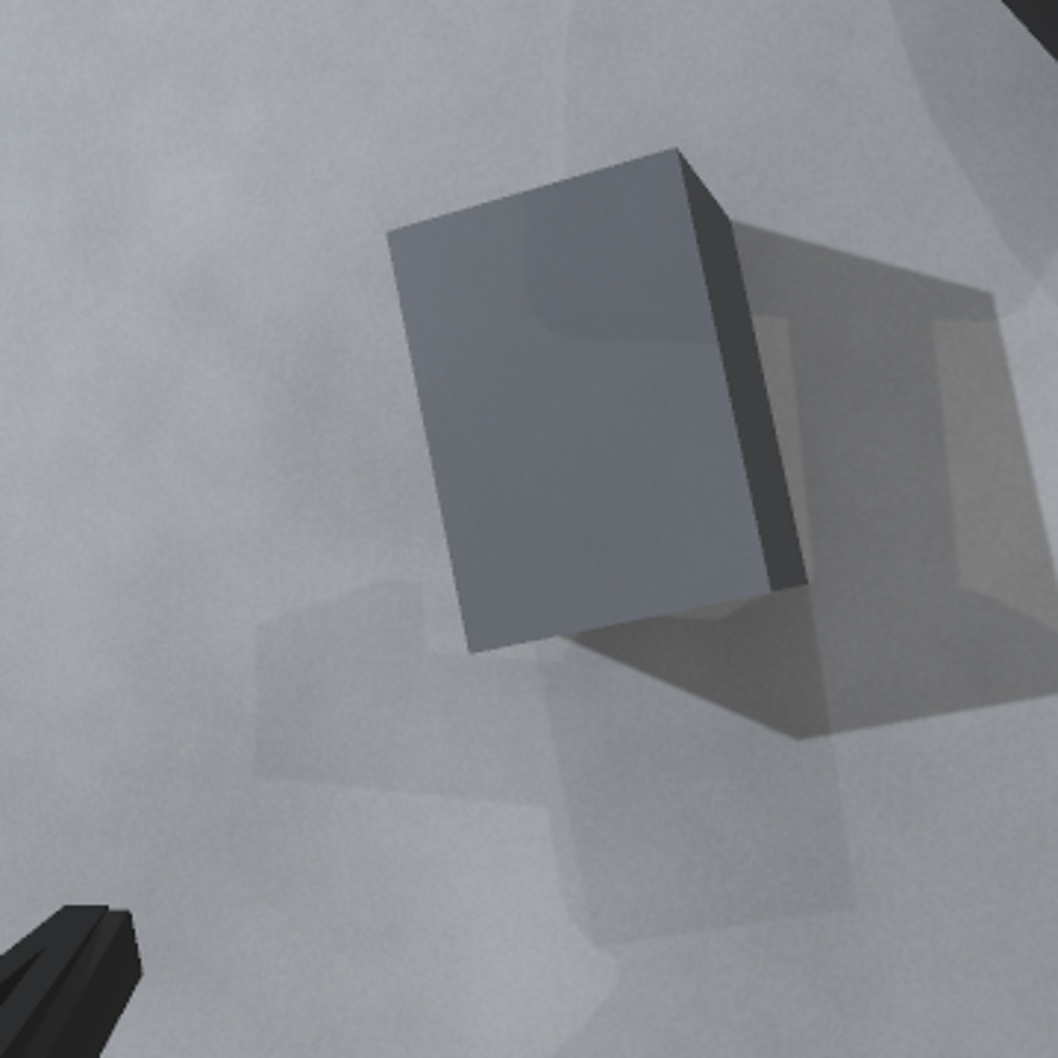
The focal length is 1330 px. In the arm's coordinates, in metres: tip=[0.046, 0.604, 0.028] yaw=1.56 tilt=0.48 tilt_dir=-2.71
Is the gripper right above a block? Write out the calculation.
Block: pixel (595, 404)
Spot straight below the gripper: (886, 771)
Error right in the image ≈ -0.029 m
Error up in the image ≈ 0.044 m
Image right, in the arm's axes = (cos(yaw), sin(yaw)) = (cos(1.56), sin(1.56)) = (0.011, 1.000)
Image up, in the arm's axes = (-sin(yaw), cos(yaw)) = (-1.000, 0.011)
Move = error right × image right + error up × image up = -0.029 × (0.011, 1.000) + 0.044 × (-1.000, 0.011) = (-0.044, -0.029) m
Target = tip + move = (0.046, 0.604) + (-0.044, -0.029) = (0.002, 0.575) m
Distance to move = √((-0.044)² + (-0.029)²) = 0.053 m
Lined up (within 0.02 m)? 0.053 ≥ 0.02, so no
